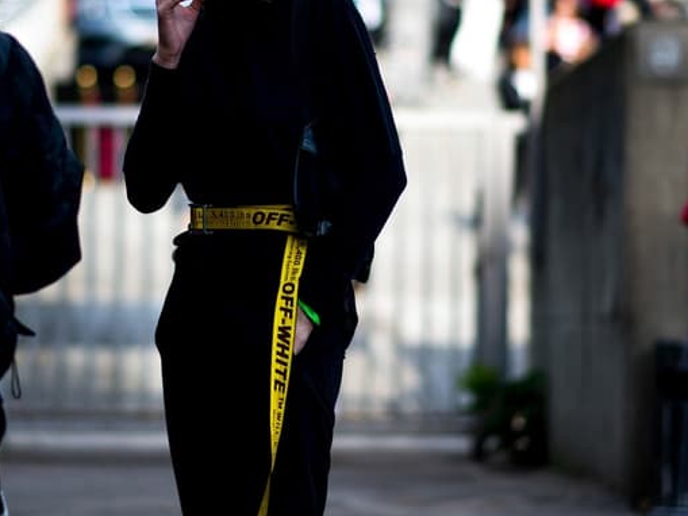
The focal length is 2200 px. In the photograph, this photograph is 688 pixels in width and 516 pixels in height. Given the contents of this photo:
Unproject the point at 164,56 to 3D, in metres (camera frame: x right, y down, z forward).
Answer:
(-0.33, -0.37, 4.03)

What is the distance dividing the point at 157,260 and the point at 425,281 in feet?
4.70

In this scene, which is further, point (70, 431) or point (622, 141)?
point (70, 431)

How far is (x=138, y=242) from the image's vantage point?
463 inches

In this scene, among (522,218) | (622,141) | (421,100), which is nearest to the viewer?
(622,141)

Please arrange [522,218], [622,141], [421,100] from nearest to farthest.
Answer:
[622,141] < [522,218] < [421,100]

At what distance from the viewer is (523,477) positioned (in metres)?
10.1

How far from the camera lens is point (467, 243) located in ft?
38.7

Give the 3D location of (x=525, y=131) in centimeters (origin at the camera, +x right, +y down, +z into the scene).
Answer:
(95, -67, 1161)

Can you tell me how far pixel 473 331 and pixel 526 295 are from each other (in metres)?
2.59

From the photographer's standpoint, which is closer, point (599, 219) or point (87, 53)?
point (599, 219)

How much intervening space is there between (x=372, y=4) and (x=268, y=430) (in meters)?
20.8

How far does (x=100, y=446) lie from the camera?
1170cm

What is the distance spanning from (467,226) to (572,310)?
71.5 inches

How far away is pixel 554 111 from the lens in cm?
1065

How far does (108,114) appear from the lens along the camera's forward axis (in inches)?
450

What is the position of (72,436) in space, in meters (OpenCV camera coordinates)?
(-1.45, 0.95, 11.70)

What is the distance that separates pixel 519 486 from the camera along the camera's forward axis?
9622mm

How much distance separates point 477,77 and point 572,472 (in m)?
11.6

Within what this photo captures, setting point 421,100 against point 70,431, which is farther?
point 421,100

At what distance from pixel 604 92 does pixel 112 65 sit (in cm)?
1550

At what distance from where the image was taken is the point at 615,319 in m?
8.89

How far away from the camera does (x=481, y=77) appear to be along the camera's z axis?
21175 mm
